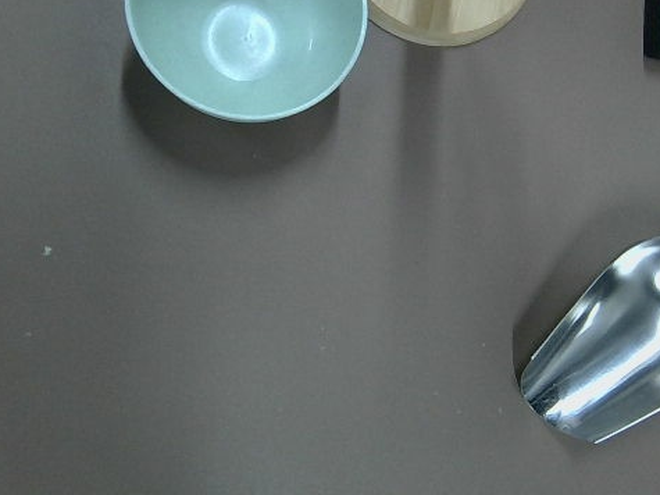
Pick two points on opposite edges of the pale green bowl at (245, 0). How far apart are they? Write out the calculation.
Real size ~ 13.3 cm
Opposite edges: (125, 5), (366, 5)
Apparent size = 366 - 125 = 241 px
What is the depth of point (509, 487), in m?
0.405
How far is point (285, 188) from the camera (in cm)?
40.4
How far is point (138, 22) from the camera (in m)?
0.351
